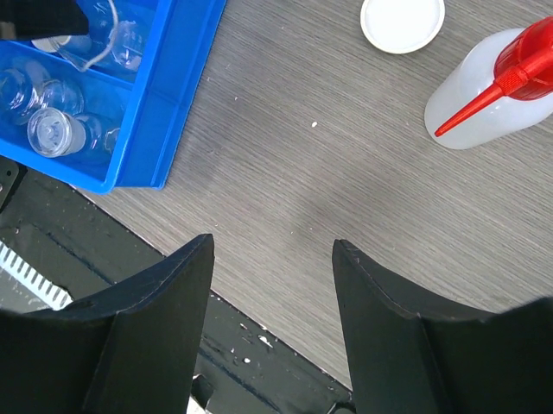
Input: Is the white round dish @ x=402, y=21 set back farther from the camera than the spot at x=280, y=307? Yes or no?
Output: No
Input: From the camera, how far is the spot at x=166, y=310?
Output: That's 8.9 cm.
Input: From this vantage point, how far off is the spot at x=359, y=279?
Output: It's 10.0 cm away.
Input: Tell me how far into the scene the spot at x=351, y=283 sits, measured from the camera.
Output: Its depth is about 11.1 cm.
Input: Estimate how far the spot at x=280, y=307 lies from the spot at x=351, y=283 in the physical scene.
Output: 22.8 cm
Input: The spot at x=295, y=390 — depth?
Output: About 32.6 cm.
